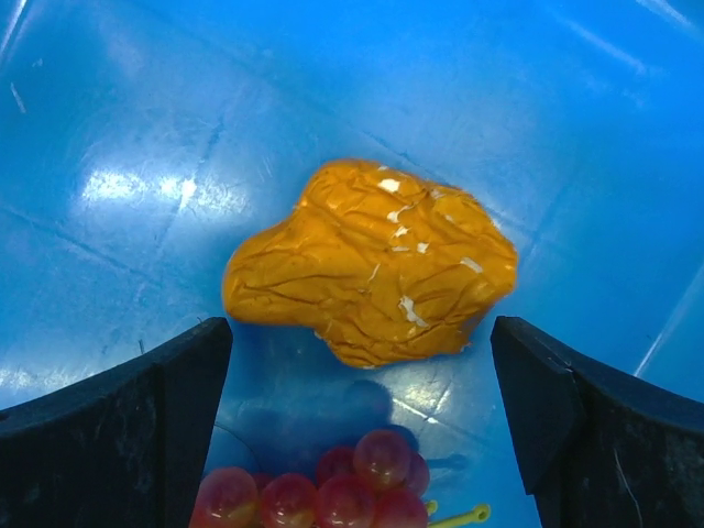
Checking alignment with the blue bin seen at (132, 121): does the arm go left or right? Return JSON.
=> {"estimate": "left"}
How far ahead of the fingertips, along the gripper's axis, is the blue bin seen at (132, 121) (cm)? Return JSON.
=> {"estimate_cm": 4.6}
